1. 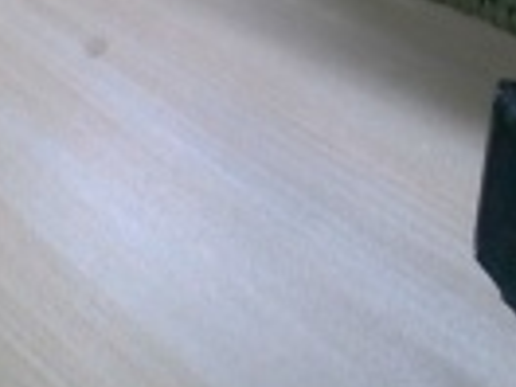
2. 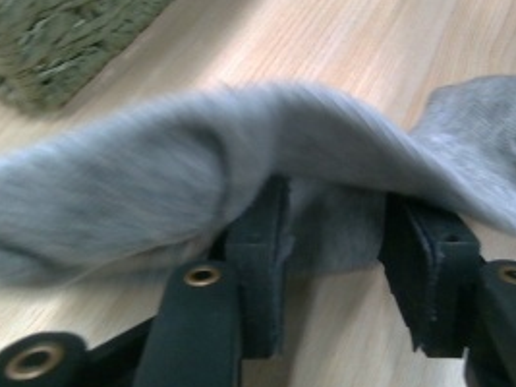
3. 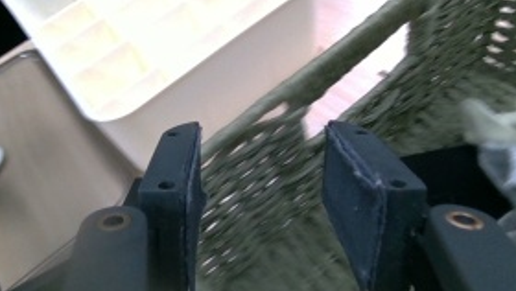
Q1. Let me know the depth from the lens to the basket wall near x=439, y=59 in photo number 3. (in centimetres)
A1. 24.9

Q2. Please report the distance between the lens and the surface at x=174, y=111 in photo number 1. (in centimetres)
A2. 18.6

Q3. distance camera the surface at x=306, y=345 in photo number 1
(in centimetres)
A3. 15.5

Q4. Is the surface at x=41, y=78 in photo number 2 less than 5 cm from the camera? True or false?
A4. false

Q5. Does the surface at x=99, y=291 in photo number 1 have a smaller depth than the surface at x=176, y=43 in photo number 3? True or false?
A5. true

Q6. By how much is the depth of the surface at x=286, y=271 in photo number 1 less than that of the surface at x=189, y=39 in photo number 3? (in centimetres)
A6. 21.1

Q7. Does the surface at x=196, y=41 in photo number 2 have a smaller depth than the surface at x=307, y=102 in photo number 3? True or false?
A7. true

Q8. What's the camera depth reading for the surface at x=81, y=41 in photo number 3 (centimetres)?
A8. 36.5

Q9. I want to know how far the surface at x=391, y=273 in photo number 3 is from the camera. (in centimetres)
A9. 7.8

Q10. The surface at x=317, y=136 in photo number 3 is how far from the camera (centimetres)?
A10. 20.6

